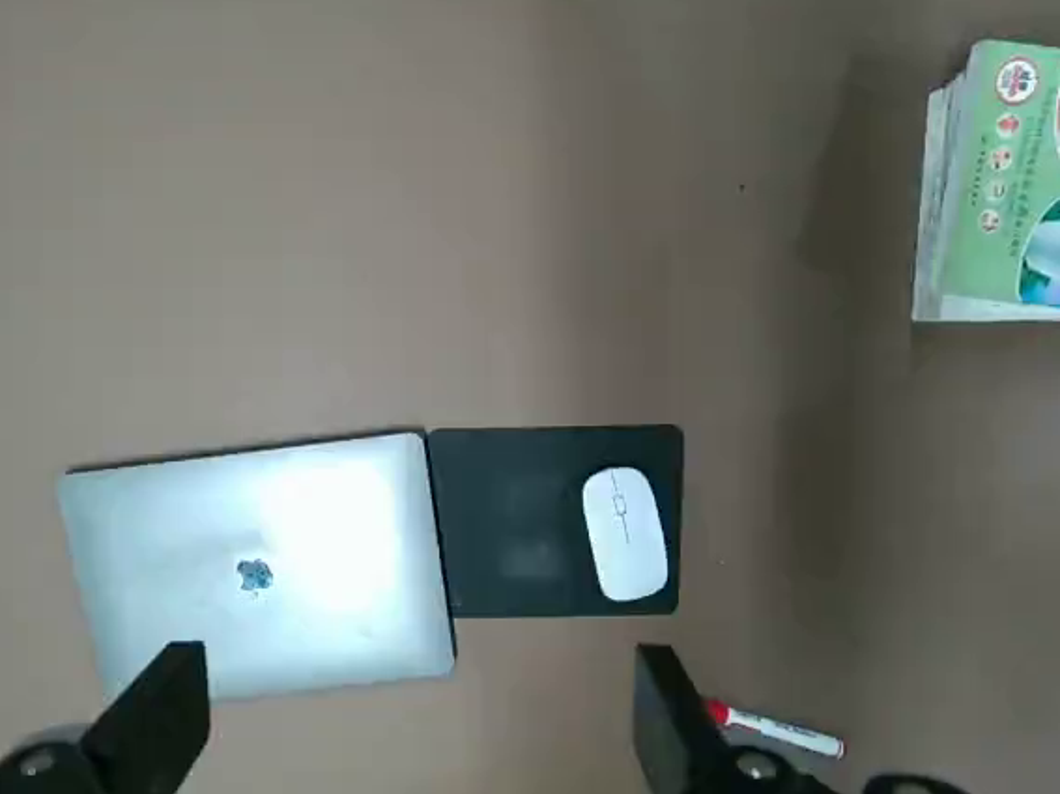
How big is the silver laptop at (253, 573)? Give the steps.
Real size ≈ 30.3 cm
Edges: (81, 594), (438, 552)
Size in pixels = √((438 − 81)² + (594 − 552)²) = 359 px
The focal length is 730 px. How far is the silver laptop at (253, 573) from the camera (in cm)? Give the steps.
Distance from the camera = focal length × real size ÷ size in pixels = 730 × 30.3 ÷ 359 = 61.6 cm
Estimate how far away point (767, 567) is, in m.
0.608
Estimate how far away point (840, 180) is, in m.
0.555
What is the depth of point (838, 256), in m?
0.565
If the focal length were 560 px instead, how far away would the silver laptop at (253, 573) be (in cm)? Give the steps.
Distance from the camera = focal length × real size ÷ size in pixels = 560 × 30.3 ÷ 359 = 47.3 cm
